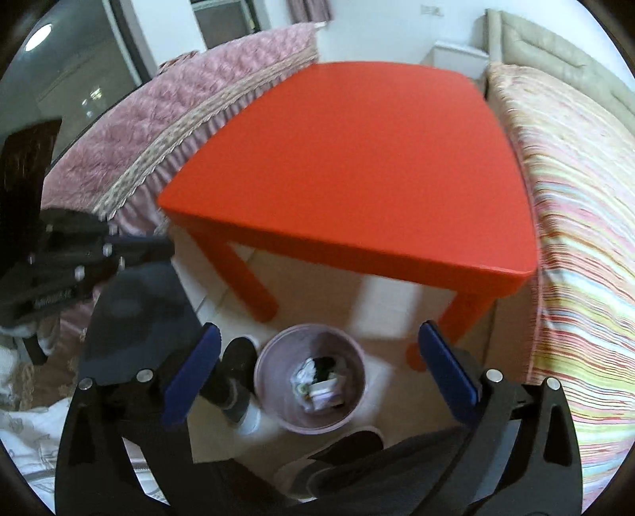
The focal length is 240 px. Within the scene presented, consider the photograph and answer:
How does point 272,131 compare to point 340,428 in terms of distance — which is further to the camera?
point 340,428

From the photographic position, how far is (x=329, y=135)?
0.330m

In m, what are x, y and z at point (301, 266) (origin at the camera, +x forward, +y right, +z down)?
(0.782, -0.052, 0.028)

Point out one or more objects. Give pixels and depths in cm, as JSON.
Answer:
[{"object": "red table", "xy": [357, 167], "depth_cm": 27.5}, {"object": "pink quilted bed", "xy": [191, 103], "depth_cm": 38.1}, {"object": "pink waste bin", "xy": [310, 377], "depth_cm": 54.9}, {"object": "small pale-purple carton", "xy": [324, 391], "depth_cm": 51.1}]

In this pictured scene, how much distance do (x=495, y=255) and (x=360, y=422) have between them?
1.716ft

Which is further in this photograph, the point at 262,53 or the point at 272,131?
the point at 262,53

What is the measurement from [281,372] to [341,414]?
0.545 feet

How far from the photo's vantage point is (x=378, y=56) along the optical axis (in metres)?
1.430

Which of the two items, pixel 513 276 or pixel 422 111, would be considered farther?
pixel 422 111

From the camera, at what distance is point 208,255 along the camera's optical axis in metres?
0.441

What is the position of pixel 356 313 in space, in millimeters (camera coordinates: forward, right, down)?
(664, 111, 155)

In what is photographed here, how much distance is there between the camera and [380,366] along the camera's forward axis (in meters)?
0.573

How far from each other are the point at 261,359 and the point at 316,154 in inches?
14.47

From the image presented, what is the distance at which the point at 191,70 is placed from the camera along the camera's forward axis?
33.7 cm

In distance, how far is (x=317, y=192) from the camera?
26.1 centimetres

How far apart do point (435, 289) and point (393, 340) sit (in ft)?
0.655

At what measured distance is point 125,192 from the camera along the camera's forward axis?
334 mm

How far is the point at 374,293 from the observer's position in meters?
0.688
